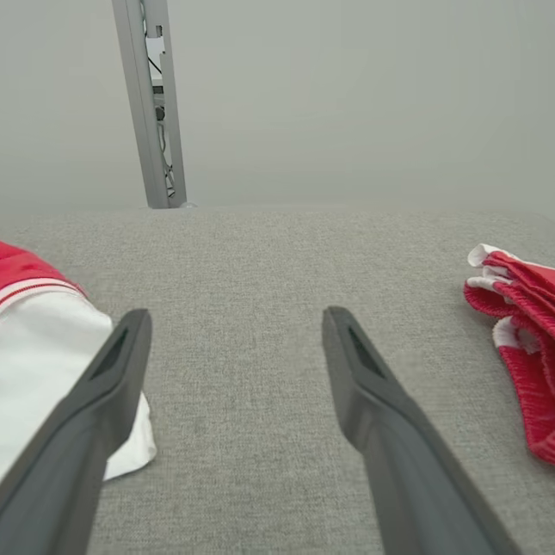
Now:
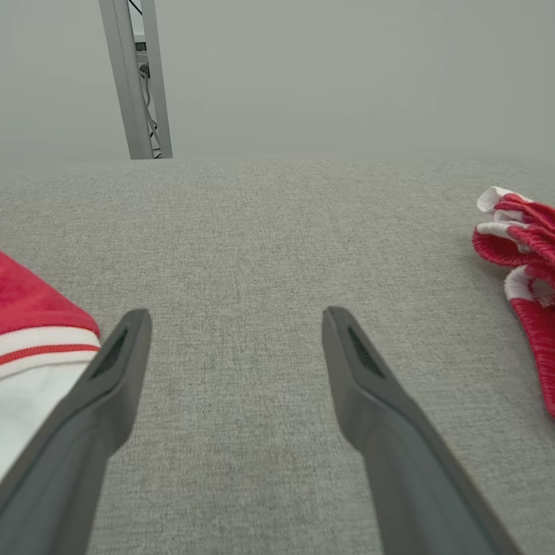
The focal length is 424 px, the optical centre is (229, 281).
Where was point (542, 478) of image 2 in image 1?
[524, 510]
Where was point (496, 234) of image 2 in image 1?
[485, 288]
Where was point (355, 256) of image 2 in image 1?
[359, 305]
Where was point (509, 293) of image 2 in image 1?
[497, 341]
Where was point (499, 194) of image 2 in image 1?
[487, 251]
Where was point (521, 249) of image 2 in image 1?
[507, 301]
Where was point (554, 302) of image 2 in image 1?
[538, 349]
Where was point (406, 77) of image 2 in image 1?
[406, 128]
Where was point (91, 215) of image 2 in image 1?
[120, 265]
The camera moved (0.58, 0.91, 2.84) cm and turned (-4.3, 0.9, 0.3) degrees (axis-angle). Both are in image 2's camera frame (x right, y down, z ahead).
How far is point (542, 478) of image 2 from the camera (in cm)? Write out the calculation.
Same point in image 1: (524, 510)
Lens distortion: too large to triangulate
Depth by eye ≈ 14.7 cm
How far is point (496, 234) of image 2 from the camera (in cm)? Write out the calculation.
Same point in image 1: (485, 288)
Lens distortion: small
Corrected for the turn = (485, 288) rotated by (4.3, -0.9, -0.3) degrees = (476, 255)
Parallax in y = 255 − 234 = 21 px
Pixels from centre = 255 − 281 = -26 px
Depth = (focal length × move down − pixels from centre × move ahead) ÷ parallax = (424 × 0.91 − (-26) × 2.84) ÷ 21 = (385.84 − (-73.84)) ÷ 21 = 459.68 ÷ 21 = 21.9 cm
